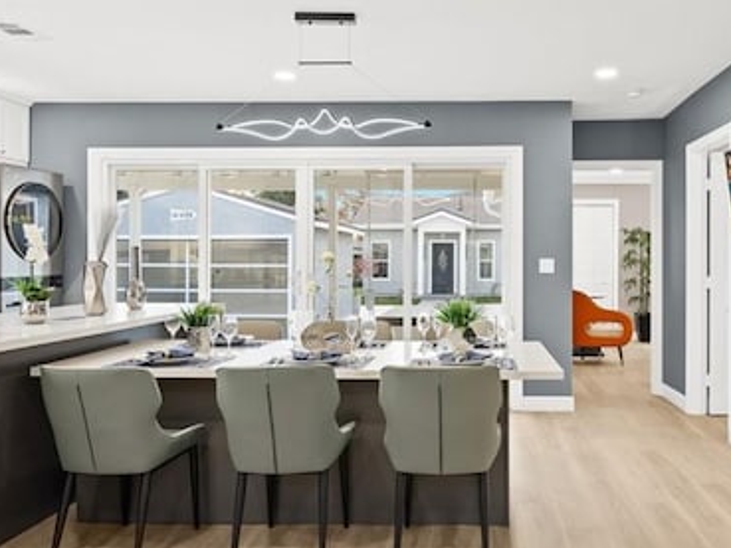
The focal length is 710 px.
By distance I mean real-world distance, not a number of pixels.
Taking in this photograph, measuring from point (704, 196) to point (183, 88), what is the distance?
4.15m

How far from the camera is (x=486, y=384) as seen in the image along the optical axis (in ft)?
8.73

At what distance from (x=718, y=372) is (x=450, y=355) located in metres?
3.43

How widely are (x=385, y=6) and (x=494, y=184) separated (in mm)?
2576

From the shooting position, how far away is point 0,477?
3.20 meters

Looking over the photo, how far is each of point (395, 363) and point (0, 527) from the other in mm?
1791

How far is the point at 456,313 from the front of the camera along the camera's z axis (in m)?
3.29

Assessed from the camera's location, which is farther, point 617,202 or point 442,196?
point 617,202

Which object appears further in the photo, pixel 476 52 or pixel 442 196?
pixel 442 196

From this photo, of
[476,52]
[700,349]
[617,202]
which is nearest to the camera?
[476,52]

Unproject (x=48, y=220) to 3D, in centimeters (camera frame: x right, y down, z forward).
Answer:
(-246, -42, 590)

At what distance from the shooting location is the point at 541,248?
568 centimetres

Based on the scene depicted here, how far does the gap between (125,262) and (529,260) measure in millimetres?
3486

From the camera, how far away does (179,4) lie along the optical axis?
12.1 feet

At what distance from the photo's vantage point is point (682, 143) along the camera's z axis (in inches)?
222

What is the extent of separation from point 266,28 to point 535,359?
237cm

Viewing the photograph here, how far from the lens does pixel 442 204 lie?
5.99 m

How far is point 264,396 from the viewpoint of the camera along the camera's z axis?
2774mm

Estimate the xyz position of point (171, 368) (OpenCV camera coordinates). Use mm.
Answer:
(-795, 393, 3081)

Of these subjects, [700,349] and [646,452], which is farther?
[700,349]

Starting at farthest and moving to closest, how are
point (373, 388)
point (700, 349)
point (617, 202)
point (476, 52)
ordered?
point (617, 202)
point (700, 349)
point (476, 52)
point (373, 388)

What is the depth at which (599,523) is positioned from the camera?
3242 mm

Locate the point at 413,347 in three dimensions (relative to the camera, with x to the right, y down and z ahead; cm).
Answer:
(25, 37, 365)
